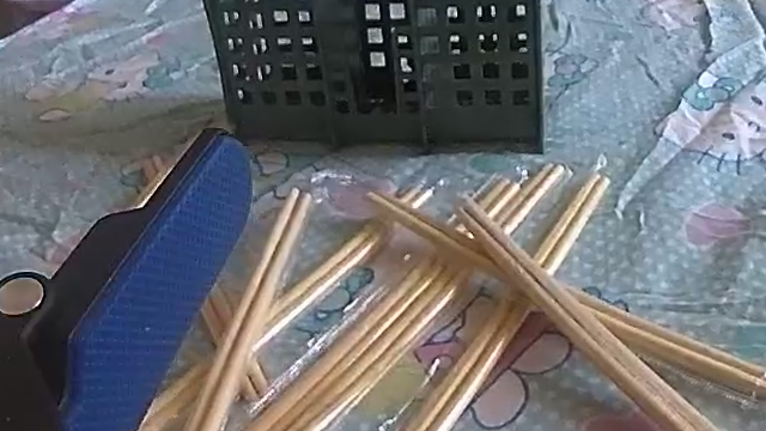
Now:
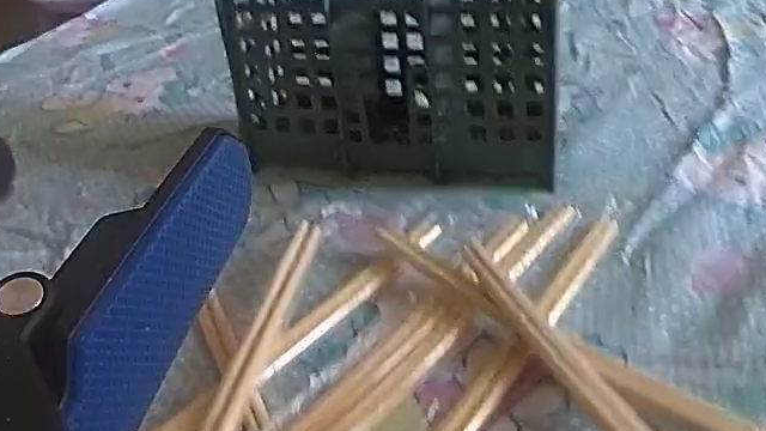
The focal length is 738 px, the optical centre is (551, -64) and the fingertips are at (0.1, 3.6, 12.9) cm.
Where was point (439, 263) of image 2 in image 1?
[433, 224]
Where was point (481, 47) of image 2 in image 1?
[465, 11]
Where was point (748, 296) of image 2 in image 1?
[745, 243]
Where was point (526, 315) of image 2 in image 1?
[525, 270]
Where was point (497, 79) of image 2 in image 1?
[481, 43]
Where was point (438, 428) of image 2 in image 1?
[441, 385]
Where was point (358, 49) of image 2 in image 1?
[342, 22]
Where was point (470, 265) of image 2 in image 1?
[465, 224]
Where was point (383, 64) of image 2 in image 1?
[367, 36]
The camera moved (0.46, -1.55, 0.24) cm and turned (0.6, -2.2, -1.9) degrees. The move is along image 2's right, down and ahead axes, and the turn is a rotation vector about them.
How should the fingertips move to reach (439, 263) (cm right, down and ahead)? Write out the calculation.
Same point in image 1: (433, 224)
Lens distortion: too large to triangulate
Depth by eye: about 28.1 cm
Right of the camera: about -4.6 cm
Down from the camera: about 13.5 cm
From the fingertips = (right, down, depth) - fingertips = (-4.6, 13.5, 28.1) - (0.1, 3.6, 12.9) = (-4.7, 9.9, 15.2) cm
Would the fingertips close on that exact spot? no
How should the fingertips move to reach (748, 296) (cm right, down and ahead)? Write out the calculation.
Same point in image 1: (745, 243)
Lens distortion: too large to triangulate
Depth by eye: about 25.9 cm
Right of the camera: about 7.8 cm
Down from the camera: about 14.2 cm
From the fingertips = (right, down, depth) - fingertips = (7.8, 14.2, 25.9) - (0.1, 3.6, 12.9) = (7.7, 10.6, 13.0) cm
Would the fingertips close on that exact spot? no
